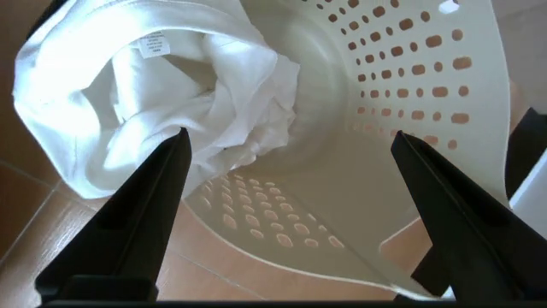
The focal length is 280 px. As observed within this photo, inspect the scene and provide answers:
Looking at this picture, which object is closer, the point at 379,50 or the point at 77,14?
the point at 77,14

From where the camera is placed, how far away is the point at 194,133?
229 millimetres

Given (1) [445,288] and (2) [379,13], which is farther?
(1) [445,288]

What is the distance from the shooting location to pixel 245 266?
0.615 m

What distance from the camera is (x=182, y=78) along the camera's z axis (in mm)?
239

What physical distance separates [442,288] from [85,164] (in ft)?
2.702

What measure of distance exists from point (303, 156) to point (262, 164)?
3.18 inches

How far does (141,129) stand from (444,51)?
0.390 m

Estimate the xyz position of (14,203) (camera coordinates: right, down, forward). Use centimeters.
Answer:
(-45.4, 8.6, 48.2)

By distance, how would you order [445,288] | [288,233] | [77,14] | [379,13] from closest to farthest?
[77,14] < [288,233] < [379,13] < [445,288]

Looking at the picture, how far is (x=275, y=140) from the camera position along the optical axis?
0.513 metres

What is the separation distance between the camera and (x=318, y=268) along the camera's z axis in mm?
268

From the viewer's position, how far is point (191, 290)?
0.585 meters

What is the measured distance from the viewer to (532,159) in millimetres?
684

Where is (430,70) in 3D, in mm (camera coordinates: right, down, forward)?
(229, -122, 400)

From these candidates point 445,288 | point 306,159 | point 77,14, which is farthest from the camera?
point 445,288

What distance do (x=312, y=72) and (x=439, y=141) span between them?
10.83 inches

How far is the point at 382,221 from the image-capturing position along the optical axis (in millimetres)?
349

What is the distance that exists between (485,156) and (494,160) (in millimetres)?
12

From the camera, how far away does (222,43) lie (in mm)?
238

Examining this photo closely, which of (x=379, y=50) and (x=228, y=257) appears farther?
(x=228, y=257)

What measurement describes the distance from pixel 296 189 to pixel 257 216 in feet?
0.427

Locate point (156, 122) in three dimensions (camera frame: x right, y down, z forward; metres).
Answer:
(-0.093, -0.025, 0.222)
